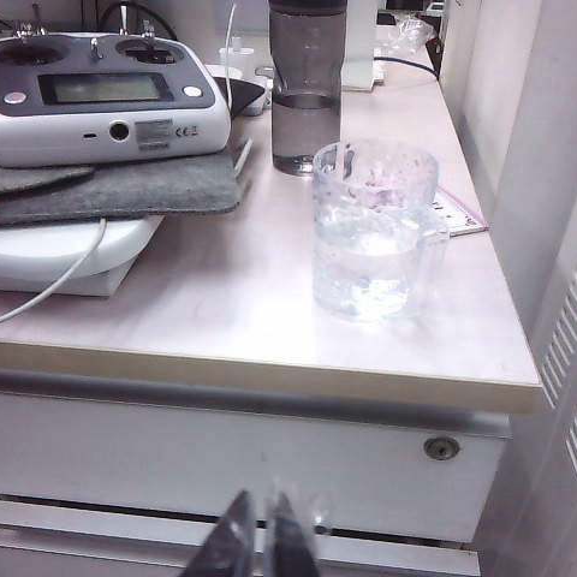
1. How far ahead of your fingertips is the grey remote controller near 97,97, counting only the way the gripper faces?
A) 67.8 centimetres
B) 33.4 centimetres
B) 33.4 centimetres
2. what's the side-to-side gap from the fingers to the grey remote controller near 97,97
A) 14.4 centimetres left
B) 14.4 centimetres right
A) 14.4 centimetres left
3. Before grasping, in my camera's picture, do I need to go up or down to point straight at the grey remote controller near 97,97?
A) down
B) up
B) up
